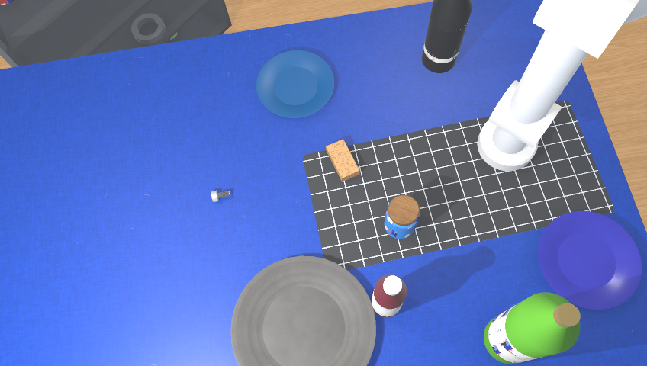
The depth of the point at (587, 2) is 0.696 m.
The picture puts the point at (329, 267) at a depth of 1.085 m.
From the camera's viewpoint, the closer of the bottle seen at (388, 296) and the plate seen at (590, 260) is the bottle.
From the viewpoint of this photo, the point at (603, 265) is 1.079 m away.
